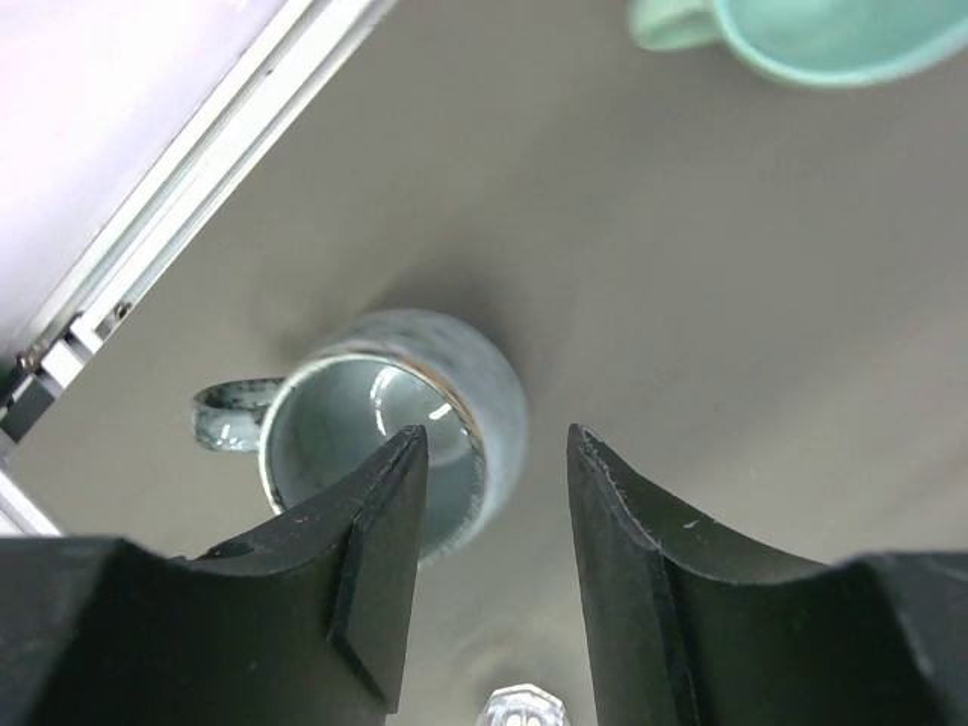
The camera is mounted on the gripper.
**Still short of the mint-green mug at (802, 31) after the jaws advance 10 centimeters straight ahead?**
yes

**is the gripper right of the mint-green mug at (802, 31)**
no

